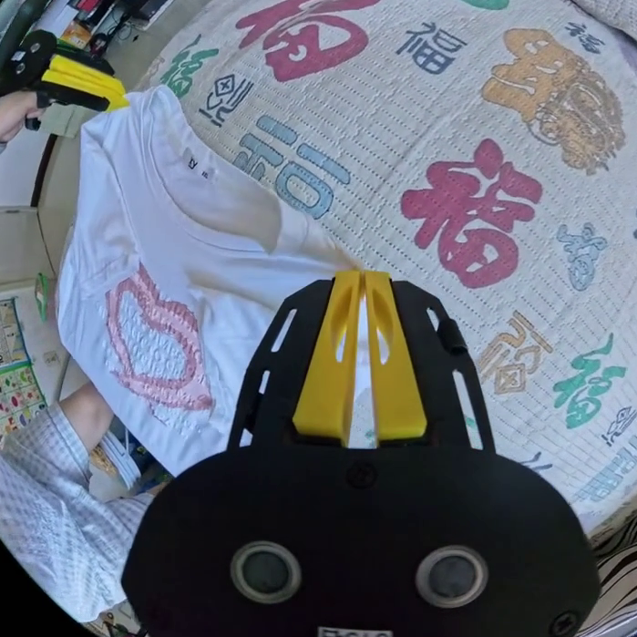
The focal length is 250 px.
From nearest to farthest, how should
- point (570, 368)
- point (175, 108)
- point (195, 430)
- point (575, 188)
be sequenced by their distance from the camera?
point (575, 188) < point (570, 368) < point (175, 108) < point (195, 430)

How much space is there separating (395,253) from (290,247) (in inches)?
4.20

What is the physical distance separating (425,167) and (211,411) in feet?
1.349

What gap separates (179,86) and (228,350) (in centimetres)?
38.4

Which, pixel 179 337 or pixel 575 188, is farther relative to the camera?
pixel 179 337

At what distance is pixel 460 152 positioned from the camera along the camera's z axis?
0.582 ft

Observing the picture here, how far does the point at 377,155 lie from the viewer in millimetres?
202

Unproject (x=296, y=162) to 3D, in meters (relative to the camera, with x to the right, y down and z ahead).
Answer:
(-0.027, -0.155, 0.228)

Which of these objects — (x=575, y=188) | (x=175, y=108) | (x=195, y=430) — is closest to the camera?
(x=575, y=188)

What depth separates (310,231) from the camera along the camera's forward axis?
0.798ft

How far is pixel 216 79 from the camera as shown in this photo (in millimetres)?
227

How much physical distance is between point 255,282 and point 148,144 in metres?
0.288

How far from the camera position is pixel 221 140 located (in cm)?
24.5

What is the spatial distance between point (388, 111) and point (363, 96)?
0.032m

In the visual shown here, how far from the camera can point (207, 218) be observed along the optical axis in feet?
0.899

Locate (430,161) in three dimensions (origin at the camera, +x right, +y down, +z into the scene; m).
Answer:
(0.100, -0.143, 0.189)

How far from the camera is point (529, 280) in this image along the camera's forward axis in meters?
0.188

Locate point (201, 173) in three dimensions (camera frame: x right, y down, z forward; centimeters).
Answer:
(-14.8, -16.6, 26.3)

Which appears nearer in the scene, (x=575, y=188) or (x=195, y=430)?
(x=575, y=188)

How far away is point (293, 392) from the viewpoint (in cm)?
7.2

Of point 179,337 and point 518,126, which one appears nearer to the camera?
point 518,126

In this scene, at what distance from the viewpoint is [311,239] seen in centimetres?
24.5

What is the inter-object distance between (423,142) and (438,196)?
0.055 metres
